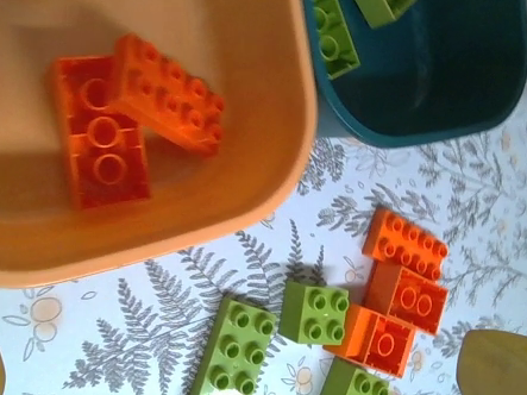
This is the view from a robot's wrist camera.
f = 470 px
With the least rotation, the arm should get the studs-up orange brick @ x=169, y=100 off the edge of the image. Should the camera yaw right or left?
right
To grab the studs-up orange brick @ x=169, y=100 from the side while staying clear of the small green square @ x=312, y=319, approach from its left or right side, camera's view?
left
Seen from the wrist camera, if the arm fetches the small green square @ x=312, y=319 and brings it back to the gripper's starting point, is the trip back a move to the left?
yes
